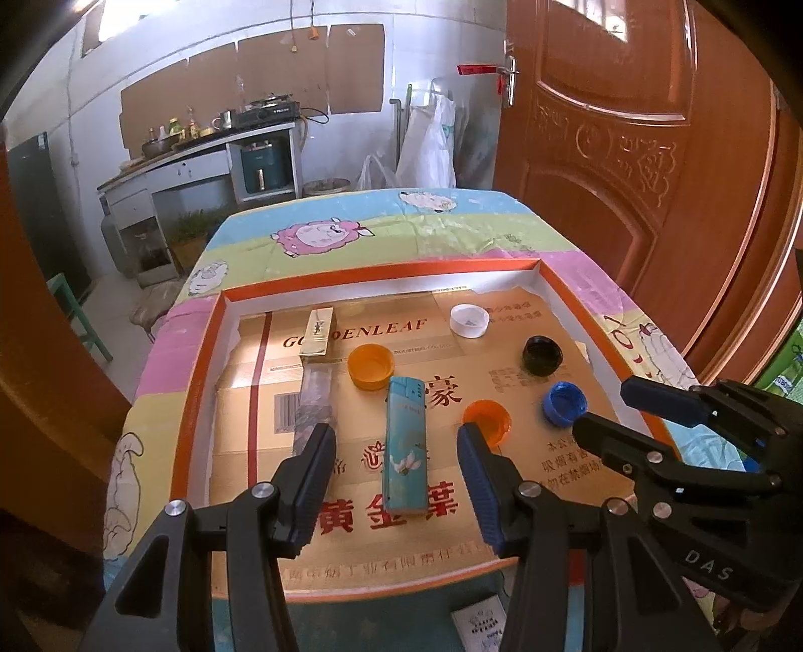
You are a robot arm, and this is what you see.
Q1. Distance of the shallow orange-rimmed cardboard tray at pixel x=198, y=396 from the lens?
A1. Seen from the camera, the shallow orange-rimmed cardboard tray at pixel x=198, y=396 lies at a depth of 17.1 centimeters.

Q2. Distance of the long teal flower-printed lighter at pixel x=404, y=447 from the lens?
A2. Seen from the camera, the long teal flower-printed lighter at pixel x=404, y=447 lies at a depth of 16.1 centimeters.

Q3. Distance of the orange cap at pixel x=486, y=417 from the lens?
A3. Seen from the camera, the orange cap at pixel x=486, y=417 lies at a depth of 17.9 centimeters.

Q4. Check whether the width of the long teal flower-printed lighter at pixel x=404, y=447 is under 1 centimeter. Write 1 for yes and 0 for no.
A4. 0

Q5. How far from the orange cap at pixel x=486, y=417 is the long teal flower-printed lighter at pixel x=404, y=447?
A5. The actual distance between the long teal flower-printed lighter at pixel x=404, y=447 and the orange cap at pixel x=486, y=417 is close to 5.4 centimeters.

